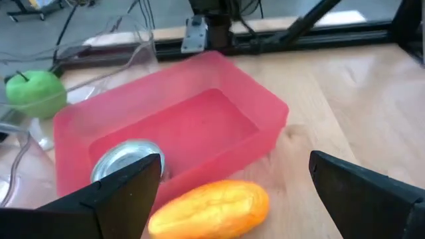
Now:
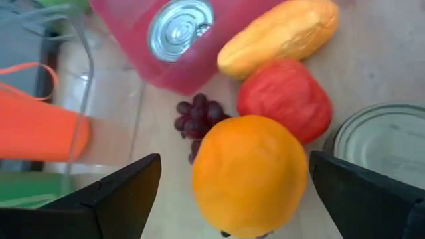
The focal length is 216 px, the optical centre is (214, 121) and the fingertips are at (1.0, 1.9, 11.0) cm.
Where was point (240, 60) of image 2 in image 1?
[169, 233]
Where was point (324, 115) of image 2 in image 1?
out of view
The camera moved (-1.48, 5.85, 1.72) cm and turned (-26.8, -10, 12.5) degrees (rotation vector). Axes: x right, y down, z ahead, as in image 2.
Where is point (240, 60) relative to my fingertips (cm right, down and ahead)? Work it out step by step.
Match in image 1: (169, 233)
Lens distortion: small
With the camera's turn undone = (169, 233) rotated by (26.8, 10, -12.5) degrees = (222, 125)
Disparity in y = 125 − 60 = 65 px
Pixels from centre = 125 − 121 = 4 px
Depth = (focal length × move down − pixels from centre × move ahead) / disparity = (216 × 5.85 − 4 × 1.72) / 65 = (1263.6 − 6.88) / 65 = 1256.72 / 65 = 19.3 cm
Right of the camera = (x − centre x) × depth / focal length = (240 − 214) × 19.3 / 216 = 2.3 cm
Down from the camera = (y − centre y) × depth / focal length = (60 − 121) × 19.3 / 216 = -5.5 cm
From the fingertips = (right, down, depth) − fingertips = (2.3, -5.5, 19.3) − (1.0, 1.9, 11.0) = (1.3, -7.4, 8.3) cm
Would closing now pinch that exact spot? no
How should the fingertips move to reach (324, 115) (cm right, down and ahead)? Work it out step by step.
Match in image 1: out of view, so can't triangulate
Estimated depth ≈ 15.2 cm
Right of the camera = (x − centre x) × depth / focal length = (324 − 214) × 15.2 / 216 = 7.7 cm
Down from the camera = (y − centre y) × depth / focal length = (115 − 121) × 15.2 / 216 = -0.4 cm
From the fingertips = (right, down, depth) − fingertips = (7.7, -0.4, 15.2) − (1.0, 1.9, 11.0) = (6.7, -2.3, 4.2) cm
Would closing now pinch that exact spot? no
